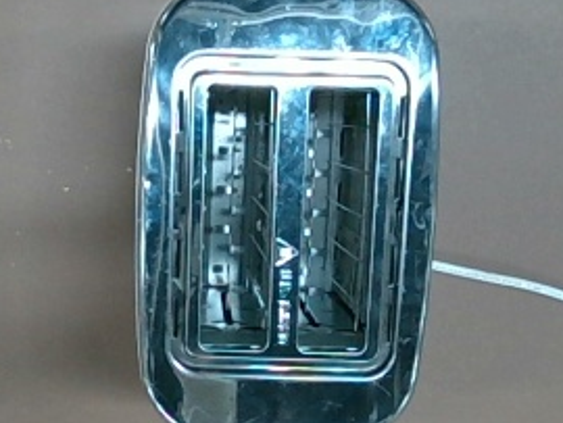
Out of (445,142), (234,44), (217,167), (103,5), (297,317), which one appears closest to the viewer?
(234,44)

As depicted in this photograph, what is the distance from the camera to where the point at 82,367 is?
1.963 feet

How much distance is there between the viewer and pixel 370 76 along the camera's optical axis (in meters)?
0.413

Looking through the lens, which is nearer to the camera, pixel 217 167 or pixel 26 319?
pixel 217 167

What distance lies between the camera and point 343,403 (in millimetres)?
431

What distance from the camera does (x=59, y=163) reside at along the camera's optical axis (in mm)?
579

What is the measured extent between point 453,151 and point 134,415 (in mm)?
310

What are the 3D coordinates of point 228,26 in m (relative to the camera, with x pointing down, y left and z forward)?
(-0.092, 0.027, 0.401)

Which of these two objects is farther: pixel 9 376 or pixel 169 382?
pixel 9 376

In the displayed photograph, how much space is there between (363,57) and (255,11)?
5.8 centimetres

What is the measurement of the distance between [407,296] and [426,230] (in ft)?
0.119

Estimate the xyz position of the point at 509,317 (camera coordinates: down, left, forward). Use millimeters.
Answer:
(80, -170, 629)

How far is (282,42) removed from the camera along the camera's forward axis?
40.4cm

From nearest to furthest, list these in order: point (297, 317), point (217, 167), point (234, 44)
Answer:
point (234, 44) → point (297, 317) → point (217, 167)

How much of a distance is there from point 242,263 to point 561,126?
26.3cm

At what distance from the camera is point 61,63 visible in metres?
0.572

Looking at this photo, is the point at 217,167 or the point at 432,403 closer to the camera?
the point at 217,167

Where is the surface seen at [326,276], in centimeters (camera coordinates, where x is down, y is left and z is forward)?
(4.3, -2.8, 54.0)

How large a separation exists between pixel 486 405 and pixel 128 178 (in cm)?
32.3

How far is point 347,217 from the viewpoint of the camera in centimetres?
49.3

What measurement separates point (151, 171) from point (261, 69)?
76 mm

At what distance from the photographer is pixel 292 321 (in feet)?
1.410

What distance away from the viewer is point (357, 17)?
0.409 meters
